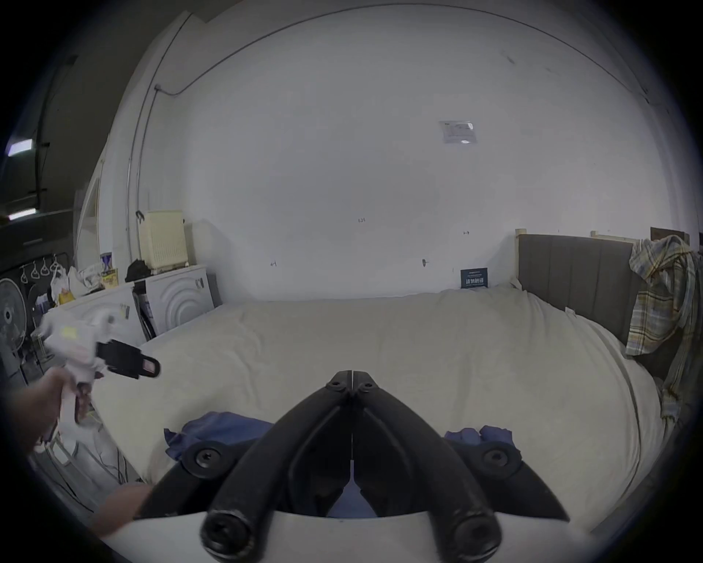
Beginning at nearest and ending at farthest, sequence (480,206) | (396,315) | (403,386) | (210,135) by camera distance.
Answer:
1. (403,386)
2. (396,315)
3. (480,206)
4. (210,135)

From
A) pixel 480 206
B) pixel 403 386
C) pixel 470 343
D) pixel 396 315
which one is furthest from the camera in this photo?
pixel 480 206

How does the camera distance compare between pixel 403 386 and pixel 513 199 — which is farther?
pixel 513 199

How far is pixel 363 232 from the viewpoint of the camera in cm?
120.5

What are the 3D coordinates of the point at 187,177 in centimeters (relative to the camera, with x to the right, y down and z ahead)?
(-156.9, -99.6, 142.0)

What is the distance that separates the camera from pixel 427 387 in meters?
0.415

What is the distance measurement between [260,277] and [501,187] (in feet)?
5.643

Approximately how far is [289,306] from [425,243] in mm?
860

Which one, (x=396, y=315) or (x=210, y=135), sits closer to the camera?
(x=396, y=315)

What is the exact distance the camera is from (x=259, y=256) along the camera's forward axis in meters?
1.394

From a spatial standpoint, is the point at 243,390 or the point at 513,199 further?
the point at 513,199

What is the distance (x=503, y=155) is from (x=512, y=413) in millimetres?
1362

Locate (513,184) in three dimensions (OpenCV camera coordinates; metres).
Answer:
(0.988, -0.591, 0.929)

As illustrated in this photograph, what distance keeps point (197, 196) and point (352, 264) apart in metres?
1.531

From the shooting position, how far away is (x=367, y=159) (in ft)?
3.621

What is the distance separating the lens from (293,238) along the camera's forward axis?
4.290 ft

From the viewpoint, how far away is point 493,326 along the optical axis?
0.603m

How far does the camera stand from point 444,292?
1.100m

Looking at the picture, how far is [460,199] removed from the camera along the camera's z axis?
3.405 ft

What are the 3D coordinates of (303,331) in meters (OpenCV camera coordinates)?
(-0.190, 0.200, 0.802)

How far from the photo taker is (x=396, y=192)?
3.651 feet

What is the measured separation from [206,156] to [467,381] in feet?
7.363

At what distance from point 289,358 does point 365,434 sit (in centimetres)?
59.8
